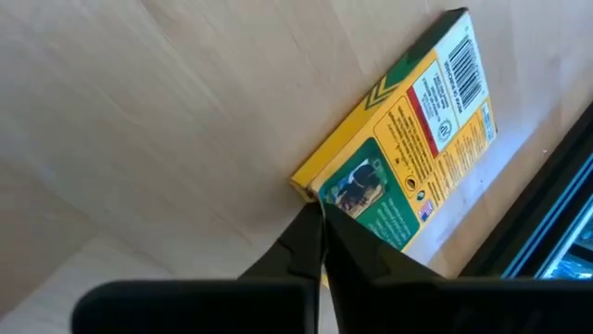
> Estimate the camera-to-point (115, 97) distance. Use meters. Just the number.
0.075
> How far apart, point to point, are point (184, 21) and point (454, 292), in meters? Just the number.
0.083
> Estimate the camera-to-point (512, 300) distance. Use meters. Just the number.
0.034
